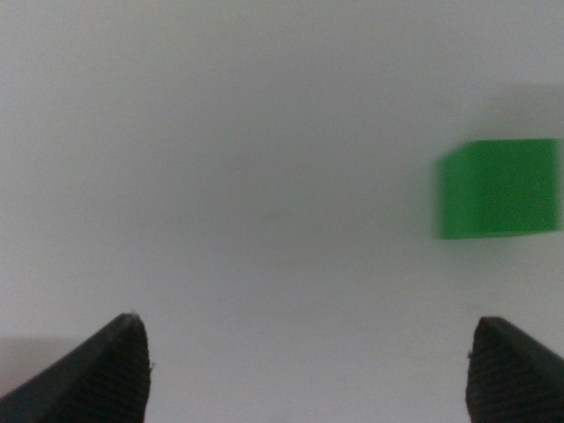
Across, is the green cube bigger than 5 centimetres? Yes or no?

Yes.

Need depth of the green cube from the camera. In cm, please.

27.4 centimetres.

